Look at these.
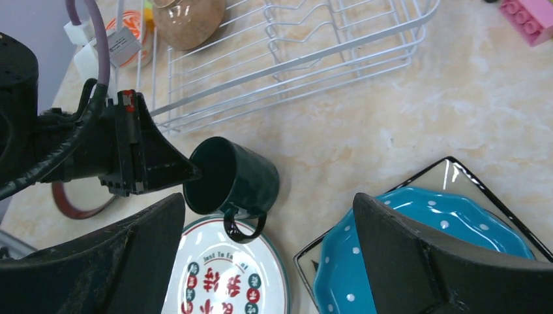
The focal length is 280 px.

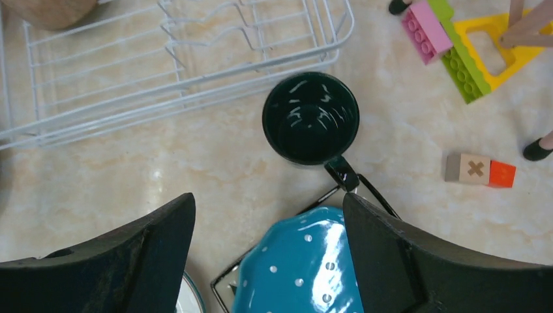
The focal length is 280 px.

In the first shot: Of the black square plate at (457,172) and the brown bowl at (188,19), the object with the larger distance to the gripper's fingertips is the brown bowl.
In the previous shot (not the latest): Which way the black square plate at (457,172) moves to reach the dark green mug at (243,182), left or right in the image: left.
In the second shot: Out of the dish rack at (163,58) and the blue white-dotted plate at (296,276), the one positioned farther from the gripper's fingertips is the dish rack.
